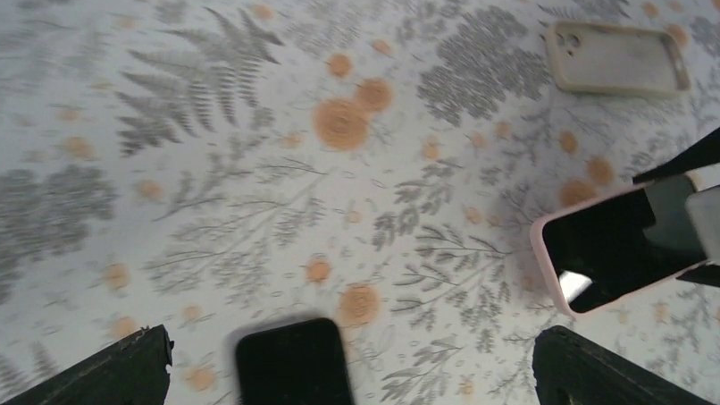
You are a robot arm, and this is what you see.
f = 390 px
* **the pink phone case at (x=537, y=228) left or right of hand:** Right
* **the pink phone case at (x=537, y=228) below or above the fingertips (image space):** Above
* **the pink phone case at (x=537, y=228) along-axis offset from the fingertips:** 0.18 m
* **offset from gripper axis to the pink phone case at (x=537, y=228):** Right 0.14 m, then down 0.06 m
